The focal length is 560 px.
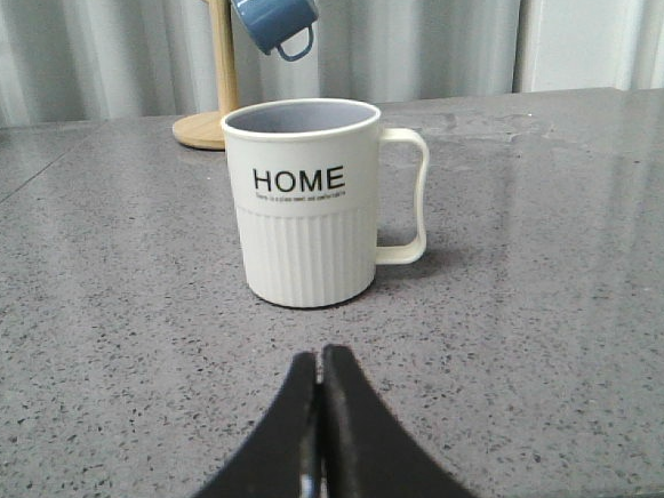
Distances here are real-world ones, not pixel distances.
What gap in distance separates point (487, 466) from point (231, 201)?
0.305m

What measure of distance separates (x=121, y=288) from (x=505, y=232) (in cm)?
24.9

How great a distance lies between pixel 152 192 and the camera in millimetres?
477

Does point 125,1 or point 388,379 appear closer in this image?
point 388,379

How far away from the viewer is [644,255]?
1.135 ft

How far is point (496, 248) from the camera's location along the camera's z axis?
36.1 cm

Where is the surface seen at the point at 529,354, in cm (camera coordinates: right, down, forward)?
(9.1, 4.9, 26.4)

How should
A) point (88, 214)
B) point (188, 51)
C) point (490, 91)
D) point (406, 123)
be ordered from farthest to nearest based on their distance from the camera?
1. point (490, 91)
2. point (188, 51)
3. point (406, 123)
4. point (88, 214)

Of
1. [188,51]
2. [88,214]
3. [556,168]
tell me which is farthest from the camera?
[188,51]

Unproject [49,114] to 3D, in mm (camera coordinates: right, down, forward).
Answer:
(-378, -180, 747)

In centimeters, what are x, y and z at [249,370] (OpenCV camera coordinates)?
(-3.8, 5.6, 25.9)

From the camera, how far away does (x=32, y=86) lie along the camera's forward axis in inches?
28.60

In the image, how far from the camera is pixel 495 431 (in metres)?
0.222

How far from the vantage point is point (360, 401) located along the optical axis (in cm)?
9.0

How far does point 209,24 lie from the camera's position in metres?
0.705

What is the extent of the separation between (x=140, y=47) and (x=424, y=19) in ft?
1.232

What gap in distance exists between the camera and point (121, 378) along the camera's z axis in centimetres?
25.6

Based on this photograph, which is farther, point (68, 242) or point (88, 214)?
point (88, 214)

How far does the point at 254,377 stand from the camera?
255 mm

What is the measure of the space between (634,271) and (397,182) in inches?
8.02

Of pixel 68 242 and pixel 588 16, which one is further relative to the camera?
pixel 588 16

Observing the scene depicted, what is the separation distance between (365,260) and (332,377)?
21.2 centimetres

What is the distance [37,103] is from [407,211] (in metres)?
0.570
